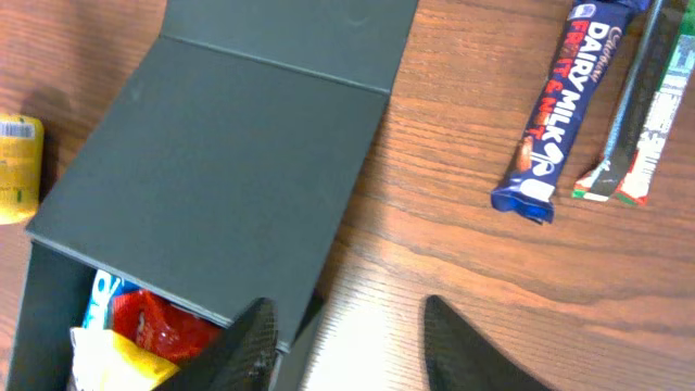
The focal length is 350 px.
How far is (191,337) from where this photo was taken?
27.6 centimetres

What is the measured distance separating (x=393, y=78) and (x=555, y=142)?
0.374 feet

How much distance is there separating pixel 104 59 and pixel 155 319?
0.23 m

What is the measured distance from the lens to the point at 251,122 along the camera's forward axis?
252 mm

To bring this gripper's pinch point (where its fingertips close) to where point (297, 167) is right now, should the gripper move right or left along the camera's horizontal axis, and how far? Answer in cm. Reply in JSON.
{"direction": "left", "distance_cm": 3.1}

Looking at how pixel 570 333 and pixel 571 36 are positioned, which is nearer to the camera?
pixel 571 36

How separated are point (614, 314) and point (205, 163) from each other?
0.964ft

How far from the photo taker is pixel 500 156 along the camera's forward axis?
24.1 centimetres

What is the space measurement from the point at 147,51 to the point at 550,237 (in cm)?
34.9

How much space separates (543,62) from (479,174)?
0.274ft

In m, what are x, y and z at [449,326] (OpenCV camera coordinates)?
(0.022, 0.028, 0.074)

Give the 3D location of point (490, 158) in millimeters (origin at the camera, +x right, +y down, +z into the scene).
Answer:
(101, -25, 243)

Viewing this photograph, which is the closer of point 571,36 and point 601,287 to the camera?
point 571,36

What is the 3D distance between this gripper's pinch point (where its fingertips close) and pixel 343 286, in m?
0.18

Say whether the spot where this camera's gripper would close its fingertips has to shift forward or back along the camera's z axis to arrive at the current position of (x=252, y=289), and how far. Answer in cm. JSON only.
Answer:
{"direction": "forward", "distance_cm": 11.5}

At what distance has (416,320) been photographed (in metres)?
0.26

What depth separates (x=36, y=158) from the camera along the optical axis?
0.31 m

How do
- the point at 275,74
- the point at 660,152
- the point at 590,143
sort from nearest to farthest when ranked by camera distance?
1. the point at 660,152
2. the point at 590,143
3. the point at 275,74

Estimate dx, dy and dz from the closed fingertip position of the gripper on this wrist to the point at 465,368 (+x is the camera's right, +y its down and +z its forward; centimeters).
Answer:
(2.2, -0.3, -3.2)

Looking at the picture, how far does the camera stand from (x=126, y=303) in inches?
11.07

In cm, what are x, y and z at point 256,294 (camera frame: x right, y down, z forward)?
(-5.2, 6.0, 20.9)

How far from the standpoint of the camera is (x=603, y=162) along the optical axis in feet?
0.69

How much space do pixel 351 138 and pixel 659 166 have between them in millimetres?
197

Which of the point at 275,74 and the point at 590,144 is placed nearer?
the point at 590,144

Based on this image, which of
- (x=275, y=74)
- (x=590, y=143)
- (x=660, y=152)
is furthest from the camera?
(x=275, y=74)

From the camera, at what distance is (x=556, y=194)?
235mm

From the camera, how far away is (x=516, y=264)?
244 mm
